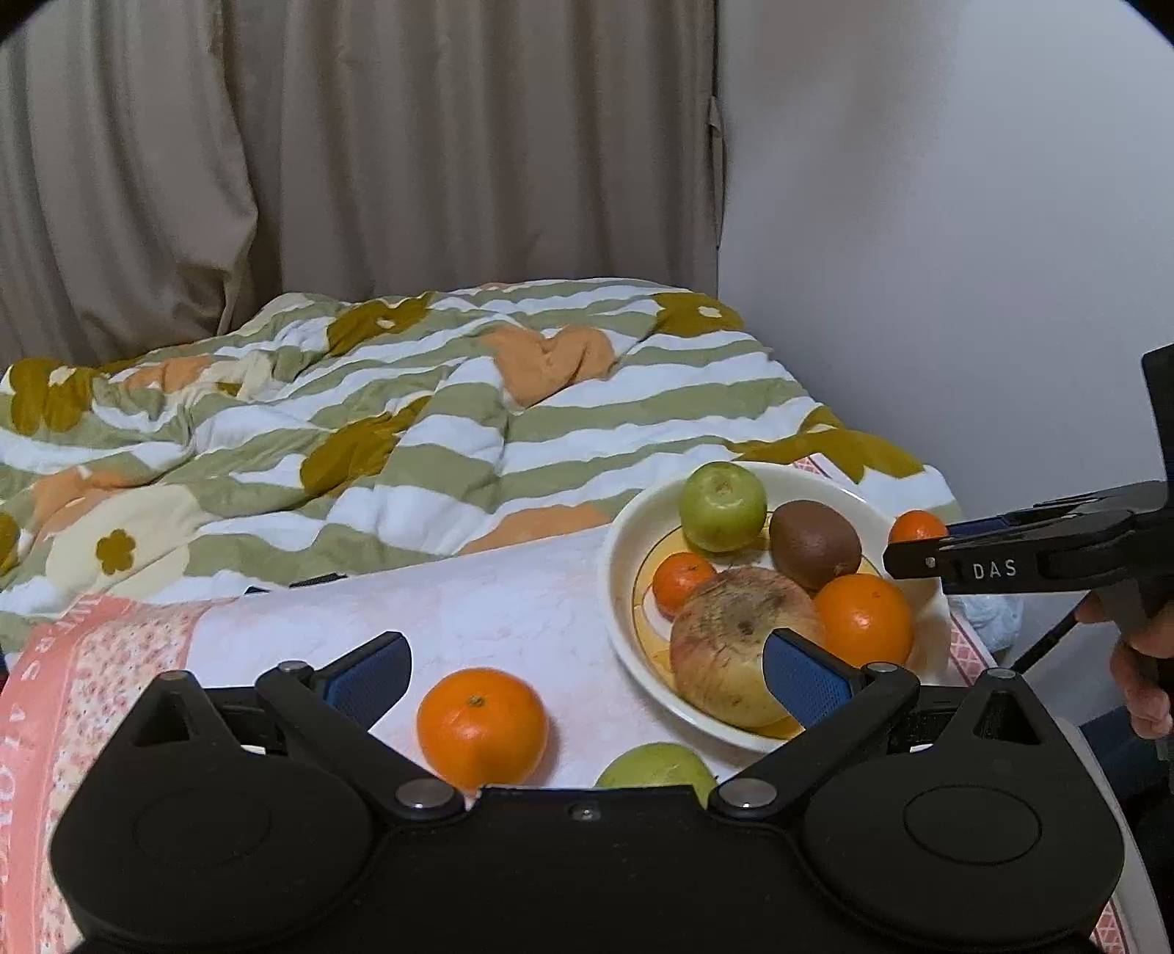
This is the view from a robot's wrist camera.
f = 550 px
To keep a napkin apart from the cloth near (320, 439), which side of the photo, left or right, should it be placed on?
right
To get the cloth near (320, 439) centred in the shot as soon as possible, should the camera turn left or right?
left
